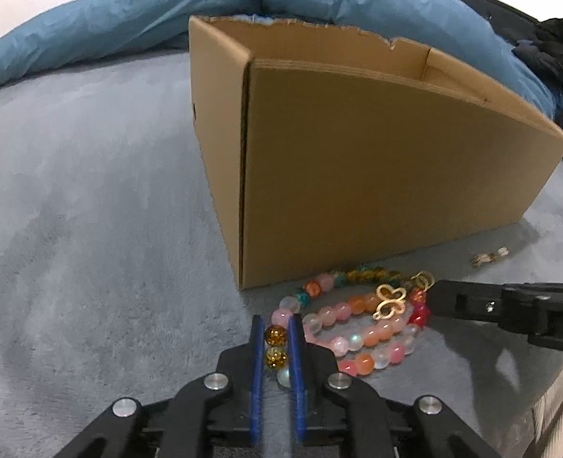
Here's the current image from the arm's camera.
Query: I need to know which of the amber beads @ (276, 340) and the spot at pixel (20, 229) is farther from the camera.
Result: The spot at pixel (20, 229)
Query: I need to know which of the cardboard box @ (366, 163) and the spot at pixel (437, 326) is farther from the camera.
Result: The spot at pixel (437, 326)
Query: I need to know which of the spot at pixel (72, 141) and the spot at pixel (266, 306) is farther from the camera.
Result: The spot at pixel (72, 141)
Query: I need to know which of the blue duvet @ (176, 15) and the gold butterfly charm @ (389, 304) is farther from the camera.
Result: The blue duvet
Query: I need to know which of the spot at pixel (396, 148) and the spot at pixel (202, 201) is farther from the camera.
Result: The spot at pixel (202, 201)
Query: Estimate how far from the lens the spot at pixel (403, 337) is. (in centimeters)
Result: 13.7 cm
